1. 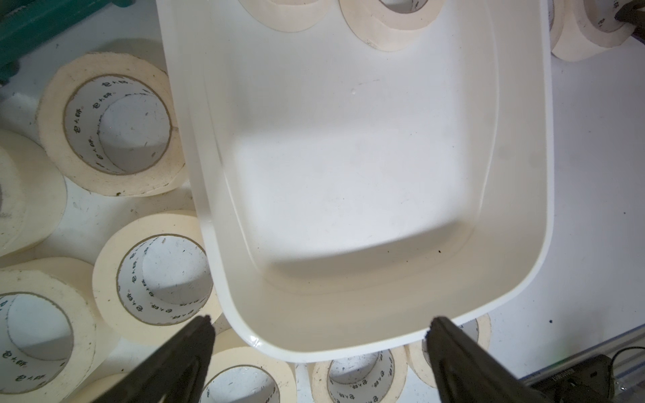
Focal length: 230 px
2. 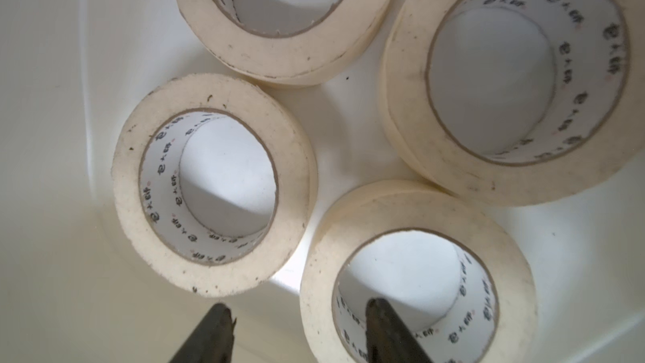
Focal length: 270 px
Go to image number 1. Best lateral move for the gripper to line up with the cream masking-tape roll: left.
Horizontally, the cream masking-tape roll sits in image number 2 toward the right.
